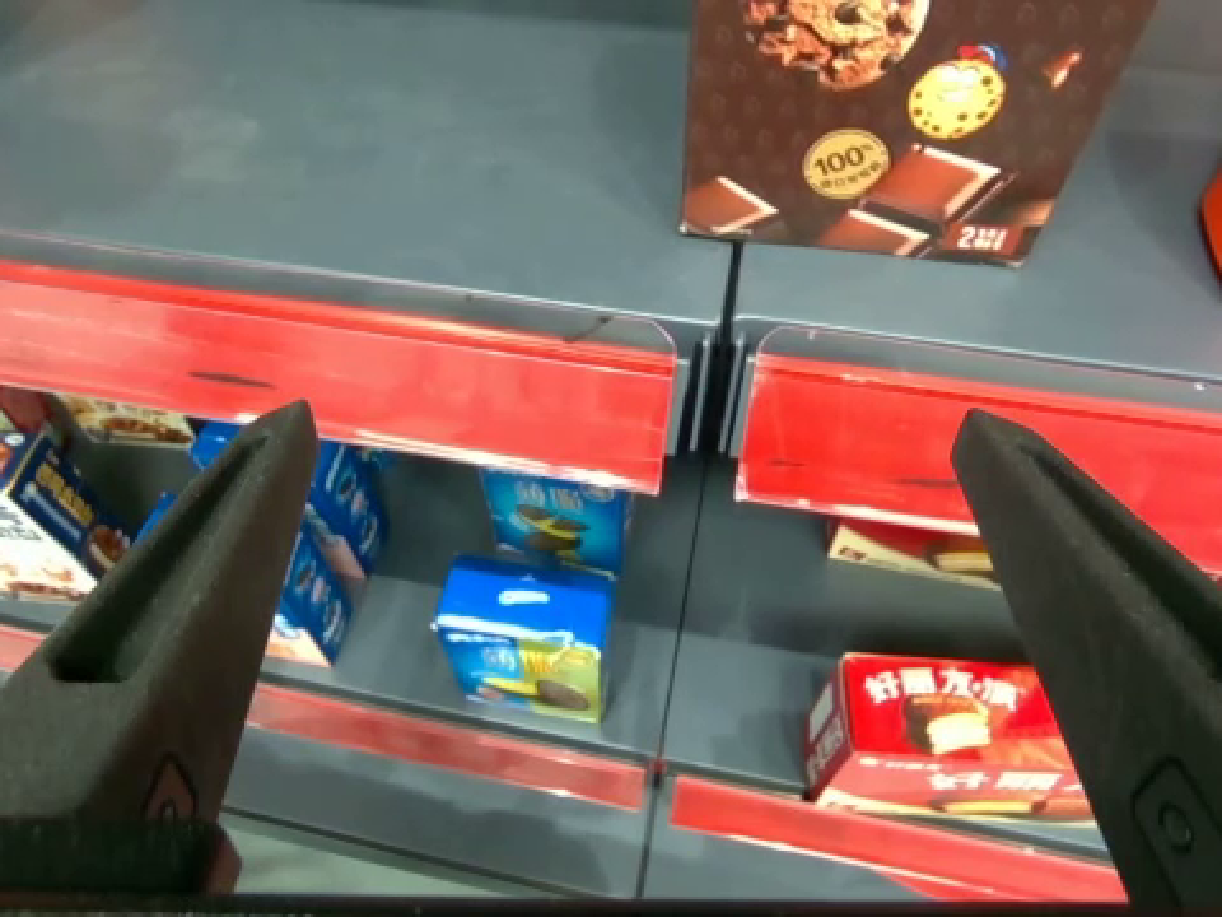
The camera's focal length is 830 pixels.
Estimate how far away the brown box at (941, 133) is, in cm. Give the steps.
Physical size ≈ 8.8 cm
Edges: (688, 133), (1088, 133)
Size in the image = 1088 - 688 = 400 px
Distance = focal length × physical size / size in the image = 830 × 8.8 / 400 = 18.3 cm
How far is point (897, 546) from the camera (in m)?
0.593
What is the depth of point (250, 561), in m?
0.096
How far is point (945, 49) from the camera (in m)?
0.174
